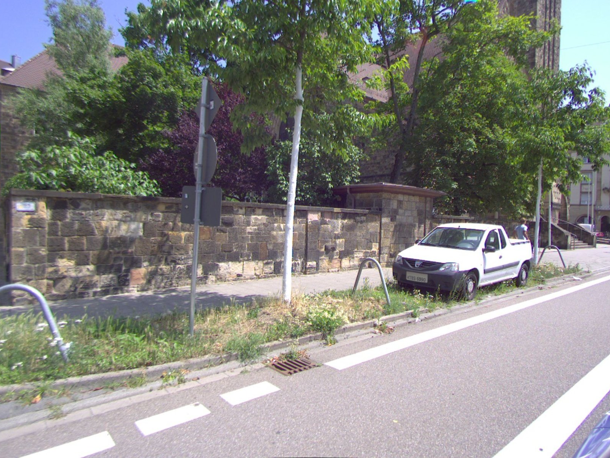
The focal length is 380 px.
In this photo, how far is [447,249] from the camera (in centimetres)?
803

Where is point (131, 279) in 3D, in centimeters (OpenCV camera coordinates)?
(-336, 93, 744)

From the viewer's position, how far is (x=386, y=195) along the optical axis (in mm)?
12192

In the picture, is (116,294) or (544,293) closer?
(116,294)

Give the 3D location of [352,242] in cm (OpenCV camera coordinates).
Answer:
(141, 40, 1126)

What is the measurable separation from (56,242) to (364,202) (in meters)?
8.80

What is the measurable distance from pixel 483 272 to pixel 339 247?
415 cm

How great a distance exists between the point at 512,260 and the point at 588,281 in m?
3.35

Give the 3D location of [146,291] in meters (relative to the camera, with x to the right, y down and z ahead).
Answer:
(-3.03, 1.16, 7.38)

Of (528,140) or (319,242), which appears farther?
(528,140)

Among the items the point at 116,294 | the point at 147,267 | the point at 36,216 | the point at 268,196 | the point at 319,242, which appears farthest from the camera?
the point at 268,196

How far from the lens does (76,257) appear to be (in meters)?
6.84

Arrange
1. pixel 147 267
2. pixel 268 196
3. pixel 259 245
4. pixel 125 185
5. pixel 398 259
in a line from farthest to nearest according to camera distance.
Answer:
pixel 268 196 → pixel 125 185 → pixel 259 245 → pixel 398 259 → pixel 147 267

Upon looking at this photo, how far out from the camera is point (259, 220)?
9230 millimetres

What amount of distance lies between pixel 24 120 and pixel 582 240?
38.2 meters

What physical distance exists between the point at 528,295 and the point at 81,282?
9.02 metres

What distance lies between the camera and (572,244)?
25379 mm

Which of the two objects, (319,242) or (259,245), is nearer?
(259,245)

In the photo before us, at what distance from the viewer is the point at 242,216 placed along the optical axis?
8911 mm

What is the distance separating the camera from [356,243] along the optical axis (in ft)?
37.4

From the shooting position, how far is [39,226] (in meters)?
6.44

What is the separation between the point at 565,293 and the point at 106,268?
9.68 m

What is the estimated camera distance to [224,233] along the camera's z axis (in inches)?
341
